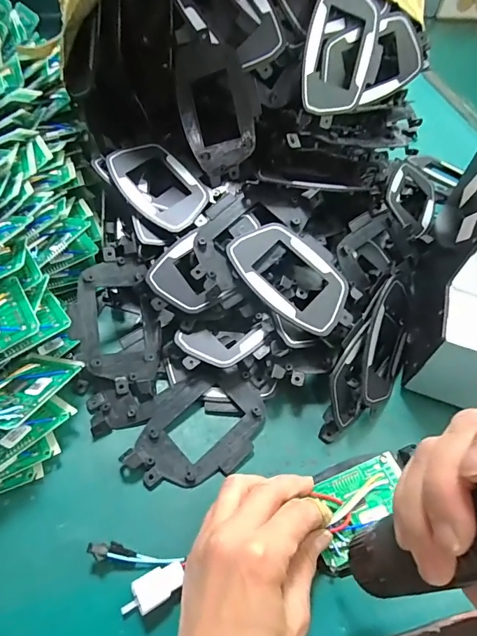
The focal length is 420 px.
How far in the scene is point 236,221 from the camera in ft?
1.153

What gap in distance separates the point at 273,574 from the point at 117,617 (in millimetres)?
107

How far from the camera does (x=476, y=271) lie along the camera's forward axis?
12.04 inches

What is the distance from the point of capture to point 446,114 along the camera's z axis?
641mm

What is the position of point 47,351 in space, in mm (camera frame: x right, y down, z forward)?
(-155, 27, 341)

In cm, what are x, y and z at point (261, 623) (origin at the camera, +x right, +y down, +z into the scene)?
(1.1, 15.0, 20.6)

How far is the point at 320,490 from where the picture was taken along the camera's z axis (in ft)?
0.962

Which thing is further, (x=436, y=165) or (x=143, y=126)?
(x=436, y=165)

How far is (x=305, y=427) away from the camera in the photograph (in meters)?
0.330

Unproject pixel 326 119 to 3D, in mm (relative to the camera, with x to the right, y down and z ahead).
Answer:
(75, -169, 356)

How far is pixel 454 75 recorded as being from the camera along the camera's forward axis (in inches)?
40.70

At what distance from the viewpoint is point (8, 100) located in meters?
0.364

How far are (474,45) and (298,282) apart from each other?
98.1 centimetres

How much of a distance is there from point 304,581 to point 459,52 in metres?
1.180

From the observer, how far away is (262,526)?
22.8 centimetres

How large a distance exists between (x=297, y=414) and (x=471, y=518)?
195 mm

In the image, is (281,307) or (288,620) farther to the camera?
(281,307)

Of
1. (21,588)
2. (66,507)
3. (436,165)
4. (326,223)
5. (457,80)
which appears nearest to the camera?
(21,588)

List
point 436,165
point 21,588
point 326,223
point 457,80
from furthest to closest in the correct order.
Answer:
1. point 457,80
2. point 436,165
3. point 326,223
4. point 21,588

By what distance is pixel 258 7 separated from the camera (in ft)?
1.114

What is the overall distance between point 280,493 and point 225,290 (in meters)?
0.154

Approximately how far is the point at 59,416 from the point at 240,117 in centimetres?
28.0

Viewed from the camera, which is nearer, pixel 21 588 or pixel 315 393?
pixel 21 588
